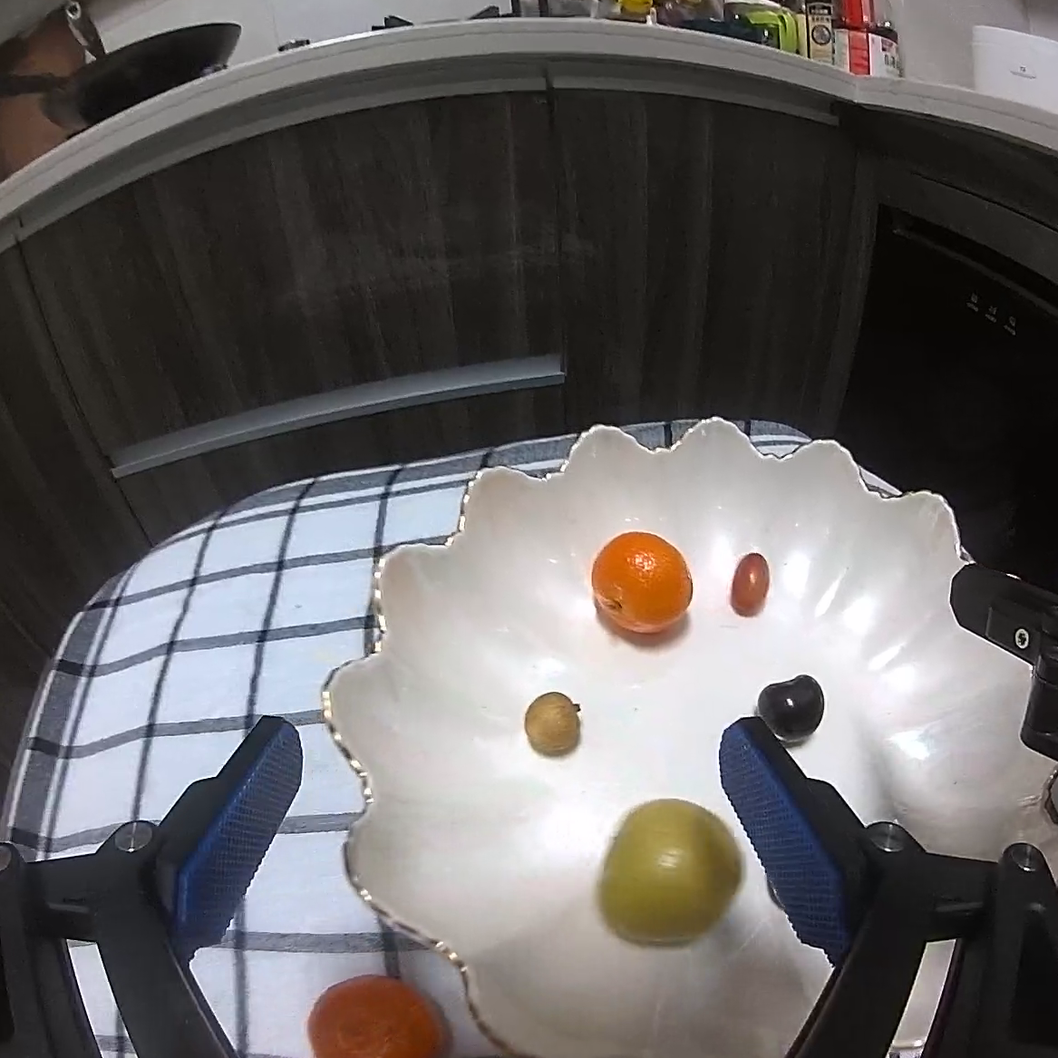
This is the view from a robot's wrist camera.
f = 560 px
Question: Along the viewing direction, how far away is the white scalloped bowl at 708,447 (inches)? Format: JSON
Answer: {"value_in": 10.6}

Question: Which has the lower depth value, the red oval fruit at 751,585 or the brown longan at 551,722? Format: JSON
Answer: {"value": "brown longan"}

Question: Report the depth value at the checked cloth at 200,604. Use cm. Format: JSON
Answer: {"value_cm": 29.7}

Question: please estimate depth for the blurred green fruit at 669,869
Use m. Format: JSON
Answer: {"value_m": 0.140}

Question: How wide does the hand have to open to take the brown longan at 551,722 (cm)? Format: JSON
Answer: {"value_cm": 2.2}

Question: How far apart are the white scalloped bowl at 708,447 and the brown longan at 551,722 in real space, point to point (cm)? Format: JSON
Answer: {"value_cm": 16.1}

